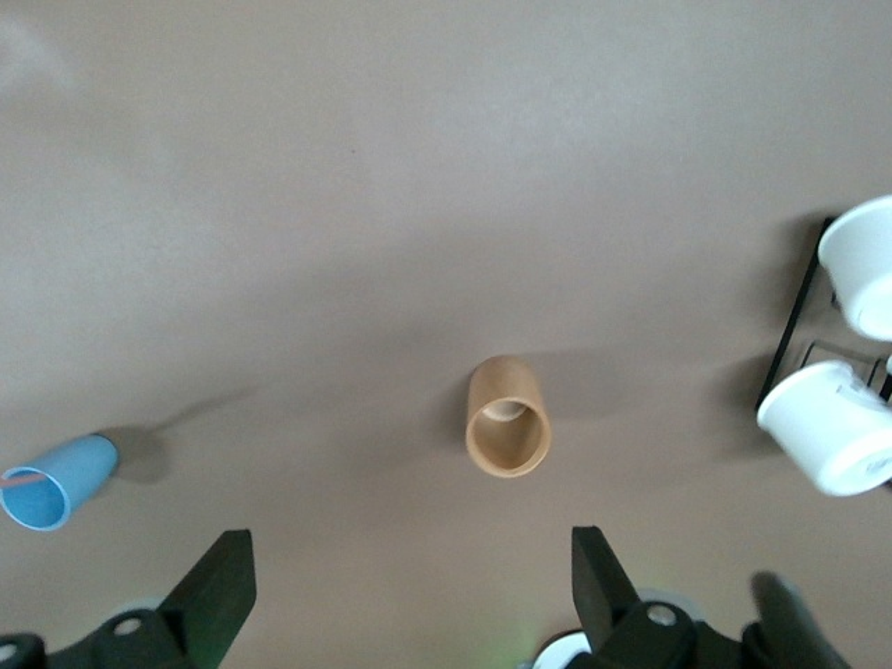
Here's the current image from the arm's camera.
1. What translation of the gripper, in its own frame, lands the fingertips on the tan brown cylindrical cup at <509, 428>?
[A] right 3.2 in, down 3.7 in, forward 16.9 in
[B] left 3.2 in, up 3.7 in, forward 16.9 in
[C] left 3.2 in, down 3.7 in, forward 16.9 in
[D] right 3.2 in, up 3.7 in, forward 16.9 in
[A]
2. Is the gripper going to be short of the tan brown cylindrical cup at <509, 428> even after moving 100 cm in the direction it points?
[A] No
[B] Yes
[A]
